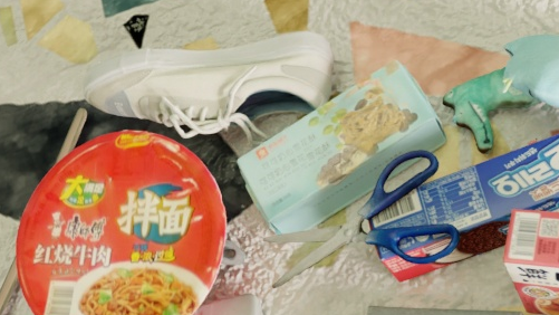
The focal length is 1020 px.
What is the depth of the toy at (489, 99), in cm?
88.8
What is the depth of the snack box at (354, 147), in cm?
90.2
